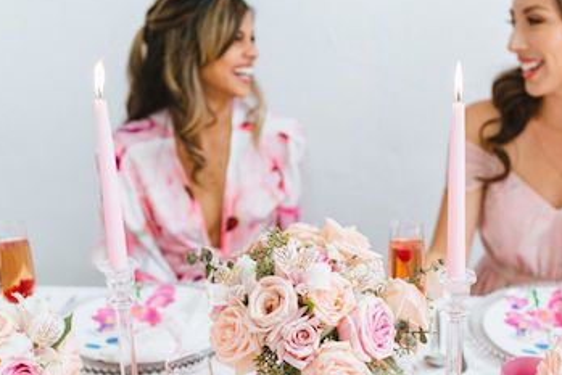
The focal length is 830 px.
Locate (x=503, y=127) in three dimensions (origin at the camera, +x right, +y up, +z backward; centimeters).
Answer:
(59, 16, -216)

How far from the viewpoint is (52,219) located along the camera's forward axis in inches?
108

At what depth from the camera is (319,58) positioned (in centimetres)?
251

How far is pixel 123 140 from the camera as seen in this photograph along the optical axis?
226 centimetres

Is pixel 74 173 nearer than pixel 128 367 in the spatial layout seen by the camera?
No

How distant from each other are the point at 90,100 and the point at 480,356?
163 centimetres

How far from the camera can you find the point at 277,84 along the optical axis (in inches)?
100

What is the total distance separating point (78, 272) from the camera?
9.26 feet

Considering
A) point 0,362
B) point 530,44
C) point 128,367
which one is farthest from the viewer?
point 530,44

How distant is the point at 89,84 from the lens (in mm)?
2605

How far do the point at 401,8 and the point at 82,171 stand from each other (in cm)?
112

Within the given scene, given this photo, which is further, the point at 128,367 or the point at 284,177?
the point at 284,177

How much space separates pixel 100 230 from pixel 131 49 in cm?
51

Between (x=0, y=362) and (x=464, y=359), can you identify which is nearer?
(x=0, y=362)

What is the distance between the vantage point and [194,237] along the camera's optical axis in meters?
2.24

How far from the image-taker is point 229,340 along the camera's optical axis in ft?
3.47

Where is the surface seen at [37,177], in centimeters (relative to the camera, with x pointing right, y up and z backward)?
(-77, 3, -270)

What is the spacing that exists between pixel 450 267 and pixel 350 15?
1500mm

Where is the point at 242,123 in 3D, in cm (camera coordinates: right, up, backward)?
(-11, 18, -233)

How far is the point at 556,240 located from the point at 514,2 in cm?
60

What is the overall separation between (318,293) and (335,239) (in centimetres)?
13

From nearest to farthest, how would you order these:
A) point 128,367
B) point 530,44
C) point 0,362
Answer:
1. point 0,362
2. point 128,367
3. point 530,44

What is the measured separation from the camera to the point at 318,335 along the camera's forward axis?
1.03 metres
